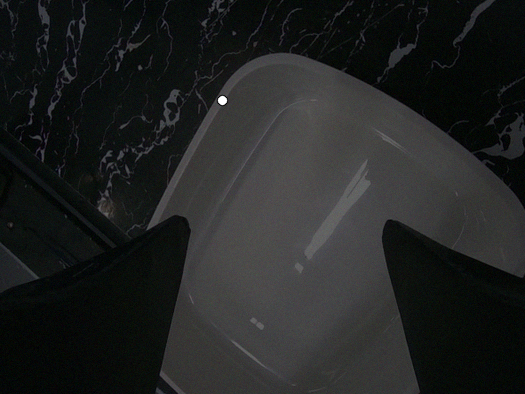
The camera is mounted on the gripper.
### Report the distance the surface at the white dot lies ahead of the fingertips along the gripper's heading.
6.3 inches

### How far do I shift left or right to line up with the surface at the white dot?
left: 2.0 inches

